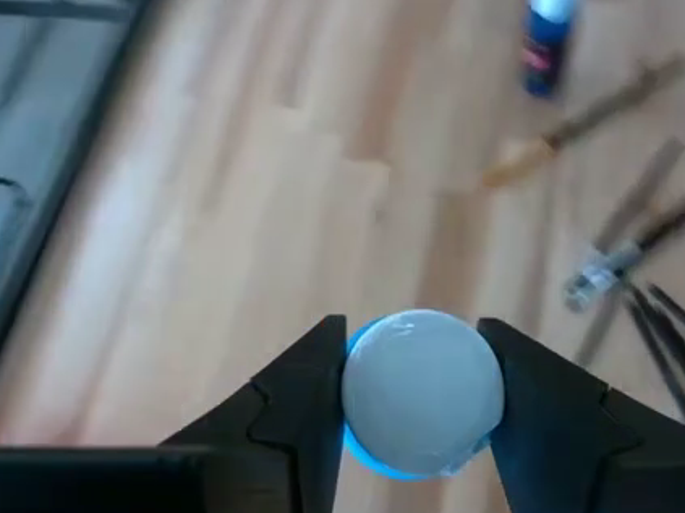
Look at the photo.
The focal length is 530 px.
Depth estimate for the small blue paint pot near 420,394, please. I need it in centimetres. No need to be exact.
8
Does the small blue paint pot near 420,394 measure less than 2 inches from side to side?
Yep
